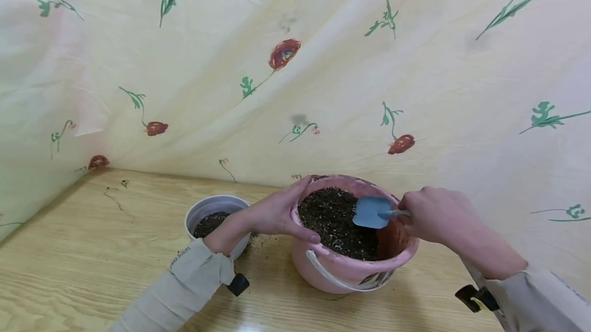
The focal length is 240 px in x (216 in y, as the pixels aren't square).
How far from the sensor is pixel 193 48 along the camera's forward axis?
46.2 cm

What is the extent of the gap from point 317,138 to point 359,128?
0.102 m

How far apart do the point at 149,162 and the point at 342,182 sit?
0.544 metres

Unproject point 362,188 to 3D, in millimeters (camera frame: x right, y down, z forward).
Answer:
(138, 51, 505)

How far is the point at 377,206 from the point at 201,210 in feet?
1.181

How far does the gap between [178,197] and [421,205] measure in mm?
568

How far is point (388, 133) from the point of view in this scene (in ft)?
1.905

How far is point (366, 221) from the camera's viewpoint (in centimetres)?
47.9

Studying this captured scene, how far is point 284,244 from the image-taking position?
0.553 meters

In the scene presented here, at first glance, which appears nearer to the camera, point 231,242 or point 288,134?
point 231,242

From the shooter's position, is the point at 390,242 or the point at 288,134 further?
the point at 288,134

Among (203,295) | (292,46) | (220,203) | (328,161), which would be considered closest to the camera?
(203,295)

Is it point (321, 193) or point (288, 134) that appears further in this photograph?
point (288, 134)

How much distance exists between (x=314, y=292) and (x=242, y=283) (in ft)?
0.580

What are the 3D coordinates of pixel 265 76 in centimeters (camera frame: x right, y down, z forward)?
(-6.3, -20.8, 49.1)

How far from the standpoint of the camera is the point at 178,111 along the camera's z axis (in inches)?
21.96

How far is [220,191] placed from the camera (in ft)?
2.208

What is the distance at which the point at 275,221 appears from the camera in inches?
14.25

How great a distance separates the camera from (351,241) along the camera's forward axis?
49.0cm

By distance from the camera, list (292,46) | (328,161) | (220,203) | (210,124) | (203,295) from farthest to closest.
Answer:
(328,161)
(210,124)
(220,203)
(292,46)
(203,295)

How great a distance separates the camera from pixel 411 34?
0.440m

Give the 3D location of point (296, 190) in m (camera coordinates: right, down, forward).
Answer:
(0.001, 0.048, 0.413)

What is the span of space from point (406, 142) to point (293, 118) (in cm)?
27.7
